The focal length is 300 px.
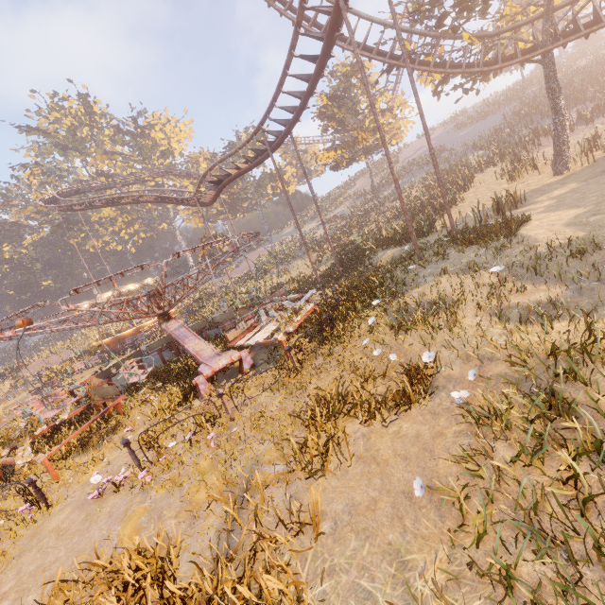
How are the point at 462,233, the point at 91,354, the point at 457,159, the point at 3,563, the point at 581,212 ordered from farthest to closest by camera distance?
1. the point at 457,159
2. the point at 91,354
3. the point at 462,233
4. the point at 581,212
5. the point at 3,563

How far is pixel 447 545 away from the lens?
2.83 metres

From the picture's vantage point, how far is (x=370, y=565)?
2936 millimetres

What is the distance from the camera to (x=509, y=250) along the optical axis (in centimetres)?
932

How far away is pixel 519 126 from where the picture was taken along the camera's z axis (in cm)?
3444

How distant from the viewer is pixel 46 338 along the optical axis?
66.8m

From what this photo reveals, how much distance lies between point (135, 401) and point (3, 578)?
244 inches

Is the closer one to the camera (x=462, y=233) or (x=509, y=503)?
(x=509, y=503)

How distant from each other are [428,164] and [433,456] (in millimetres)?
47304

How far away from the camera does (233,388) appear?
8.26m

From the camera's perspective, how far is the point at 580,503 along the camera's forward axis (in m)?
2.24

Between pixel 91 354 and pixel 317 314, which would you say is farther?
pixel 91 354

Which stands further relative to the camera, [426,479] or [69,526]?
[69,526]

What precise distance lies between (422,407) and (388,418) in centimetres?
61

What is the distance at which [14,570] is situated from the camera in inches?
188

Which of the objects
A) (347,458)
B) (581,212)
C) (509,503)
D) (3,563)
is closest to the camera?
(509,503)

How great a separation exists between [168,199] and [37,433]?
23107 millimetres

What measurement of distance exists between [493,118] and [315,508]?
58.9 metres

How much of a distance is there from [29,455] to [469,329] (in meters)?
10.3

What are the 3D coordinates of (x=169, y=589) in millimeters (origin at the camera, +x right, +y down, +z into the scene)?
(-1475, 3186, 3359)

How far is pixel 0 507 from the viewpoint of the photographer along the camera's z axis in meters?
6.61

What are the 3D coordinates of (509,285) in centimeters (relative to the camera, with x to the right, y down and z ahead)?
(508, -43, 744)

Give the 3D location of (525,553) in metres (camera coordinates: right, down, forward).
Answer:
(1.77, 1.99, 2.40)
